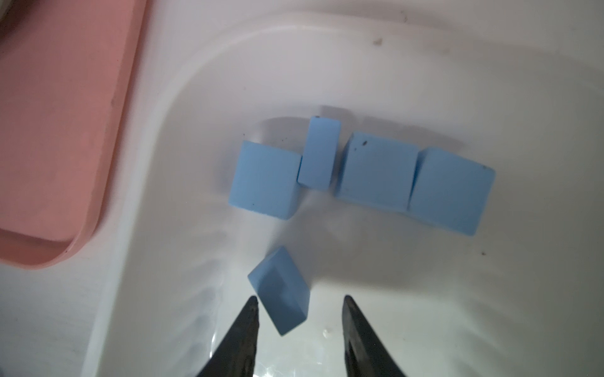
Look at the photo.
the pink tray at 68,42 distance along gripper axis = 4.1 in.
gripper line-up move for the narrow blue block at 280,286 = Left by 0.4 in and up by 0.3 in.
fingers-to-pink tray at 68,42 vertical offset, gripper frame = Up by 4.1 in.
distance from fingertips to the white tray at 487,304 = 4.0 in.
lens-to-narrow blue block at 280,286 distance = 3.7 in.
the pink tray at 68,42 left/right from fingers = Left by 6.2 in.
